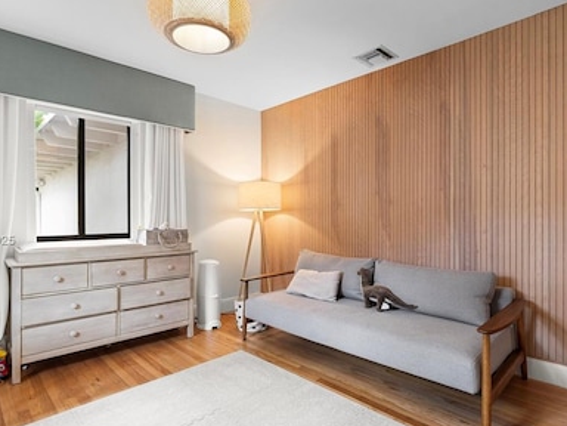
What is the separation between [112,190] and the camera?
373 centimetres

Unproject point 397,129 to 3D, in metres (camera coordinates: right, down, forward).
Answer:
(1.10, -0.77, 3.28)

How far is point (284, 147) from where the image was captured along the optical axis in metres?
4.41

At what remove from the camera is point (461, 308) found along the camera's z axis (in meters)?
2.41

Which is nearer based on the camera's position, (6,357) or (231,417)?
(231,417)

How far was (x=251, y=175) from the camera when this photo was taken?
183 inches

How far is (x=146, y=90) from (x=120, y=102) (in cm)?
30

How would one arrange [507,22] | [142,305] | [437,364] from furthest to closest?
[142,305], [507,22], [437,364]

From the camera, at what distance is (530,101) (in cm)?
251

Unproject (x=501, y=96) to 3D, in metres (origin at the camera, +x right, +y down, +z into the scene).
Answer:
(1.69, -0.88, 2.66)

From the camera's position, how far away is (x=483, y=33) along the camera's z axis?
2.76 metres

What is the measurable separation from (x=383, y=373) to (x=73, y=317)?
2.52 m

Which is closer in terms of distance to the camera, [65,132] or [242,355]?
[242,355]

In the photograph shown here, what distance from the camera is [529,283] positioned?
245 cm

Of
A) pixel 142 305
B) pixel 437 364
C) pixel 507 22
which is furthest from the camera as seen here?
pixel 142 305

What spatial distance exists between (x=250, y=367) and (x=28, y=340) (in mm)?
1659

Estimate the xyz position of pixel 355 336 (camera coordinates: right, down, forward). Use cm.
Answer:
(52, 90, 239)

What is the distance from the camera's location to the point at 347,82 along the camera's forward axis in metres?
3.72

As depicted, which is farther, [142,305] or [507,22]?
[142,305]

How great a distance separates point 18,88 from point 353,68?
2845mm

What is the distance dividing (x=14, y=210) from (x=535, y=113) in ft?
13.4

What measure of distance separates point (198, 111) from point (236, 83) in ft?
2.06

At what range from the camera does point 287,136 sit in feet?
14.4
